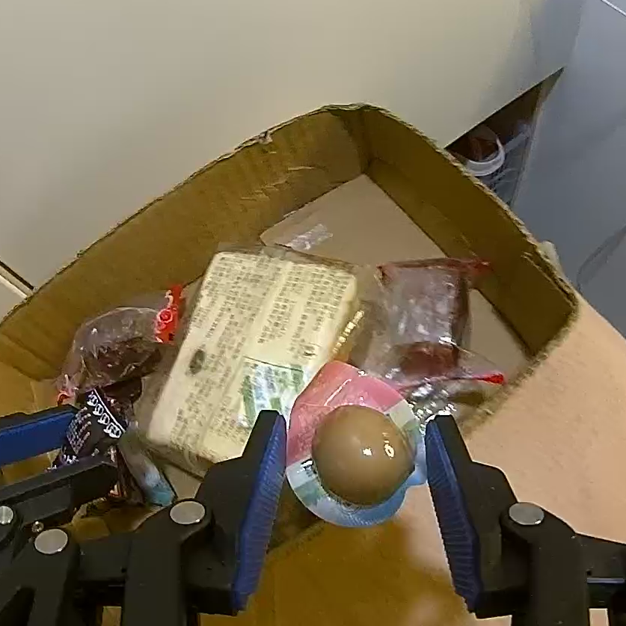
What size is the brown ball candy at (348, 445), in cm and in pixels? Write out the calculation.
Physical size: about 2.7 cm
Edge pixels: (323, 420), (395, 492)
Size in pixels = sqrt((395 - 323)^2 + (492 - 420)^2) = 102 px
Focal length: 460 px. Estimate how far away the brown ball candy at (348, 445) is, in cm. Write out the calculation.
Depth = focal length * physical size / size in pixels = 460 * 2.7 / 102 = 12.2 cm
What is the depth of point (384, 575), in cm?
18.9
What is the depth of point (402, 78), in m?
0.344
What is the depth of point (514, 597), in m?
0.063
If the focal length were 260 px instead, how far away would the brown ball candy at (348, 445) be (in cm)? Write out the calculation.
Depth = focal length * physical size / size in pixels = 260 * 2.7 / 102 = 6.9 cm
